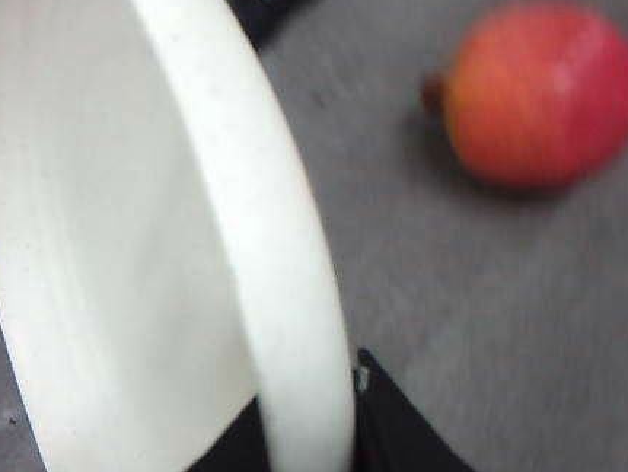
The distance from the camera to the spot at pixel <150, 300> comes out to 198 mm.
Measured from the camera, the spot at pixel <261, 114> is 79 mm away.
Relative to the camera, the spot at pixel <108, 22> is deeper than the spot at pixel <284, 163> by 72 mm.
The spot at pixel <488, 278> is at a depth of 289 mm.
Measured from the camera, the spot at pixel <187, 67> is 75 mm away.
